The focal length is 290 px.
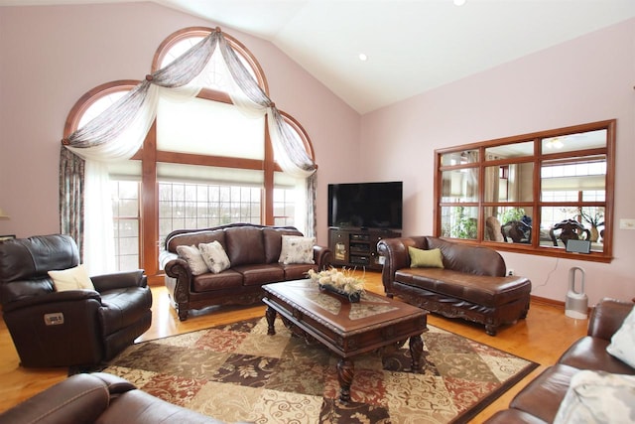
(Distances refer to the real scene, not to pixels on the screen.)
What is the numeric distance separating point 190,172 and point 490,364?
490 cm

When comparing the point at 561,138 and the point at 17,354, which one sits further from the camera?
the point at 561,138

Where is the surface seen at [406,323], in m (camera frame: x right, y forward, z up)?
(0.69, 2.29, -0.86)

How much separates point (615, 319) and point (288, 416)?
2225mm

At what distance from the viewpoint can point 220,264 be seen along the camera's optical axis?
3793 millimetres

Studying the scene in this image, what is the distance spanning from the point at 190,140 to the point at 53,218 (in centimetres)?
222

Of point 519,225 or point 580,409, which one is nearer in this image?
point 580,409

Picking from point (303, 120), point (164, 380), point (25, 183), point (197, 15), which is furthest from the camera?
point (303, 120)

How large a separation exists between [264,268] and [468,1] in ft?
14.0

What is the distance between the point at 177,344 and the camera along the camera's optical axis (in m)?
2.83

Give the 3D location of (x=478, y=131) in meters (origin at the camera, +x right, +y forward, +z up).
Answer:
(2.65, 4.85, 1.32)

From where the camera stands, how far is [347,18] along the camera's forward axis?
4.54 meters

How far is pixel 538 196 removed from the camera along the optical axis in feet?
13.9

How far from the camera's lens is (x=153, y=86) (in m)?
4.53

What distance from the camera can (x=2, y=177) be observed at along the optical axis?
3768 millimetres

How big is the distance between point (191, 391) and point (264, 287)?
1.13 m

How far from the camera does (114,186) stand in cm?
460

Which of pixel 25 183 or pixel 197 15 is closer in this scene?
pixel 25 183

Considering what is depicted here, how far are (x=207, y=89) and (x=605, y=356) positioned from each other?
18.9 feet

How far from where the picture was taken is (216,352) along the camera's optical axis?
2.69 meters

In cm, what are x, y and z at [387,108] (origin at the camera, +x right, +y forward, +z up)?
(151, 639, 223)

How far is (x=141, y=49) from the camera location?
4527 mm

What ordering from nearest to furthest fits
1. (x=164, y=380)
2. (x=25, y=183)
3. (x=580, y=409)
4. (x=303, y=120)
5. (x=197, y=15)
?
(x=580, y=409) → (x=164, y=380) → (x=25, y=183) → (x=197, y=15) → (x=303, y=120)
